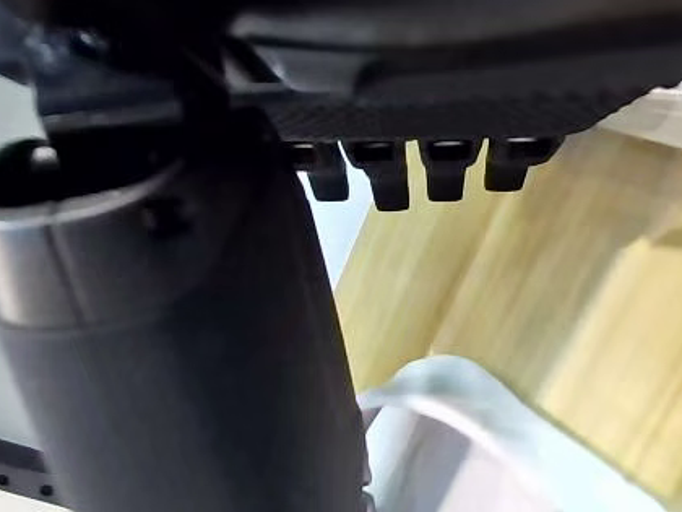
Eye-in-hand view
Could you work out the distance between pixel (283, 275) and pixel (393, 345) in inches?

A straight line from pixel (283, 275) to pixel (393, 345) would be 8.6 in long.

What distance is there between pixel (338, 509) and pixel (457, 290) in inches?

The direct distance between pixel (338, 509) and pixel (457, 290) works out to 7.9 in.

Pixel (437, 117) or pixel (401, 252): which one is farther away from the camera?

Of the pair pixel (437, 117) and pixel (401, 252), the one farther out is pixel (401, 252).

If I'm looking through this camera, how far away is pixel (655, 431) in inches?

The range from the camera to pixel (655, 431) is 4.7 in.

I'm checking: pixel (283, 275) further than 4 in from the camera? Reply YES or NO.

NO

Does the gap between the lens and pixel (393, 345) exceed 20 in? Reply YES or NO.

NO

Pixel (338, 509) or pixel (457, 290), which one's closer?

Of pixel (338, 509) and pixel (457, 290), the one nearer the lens is pixel (338, 509).

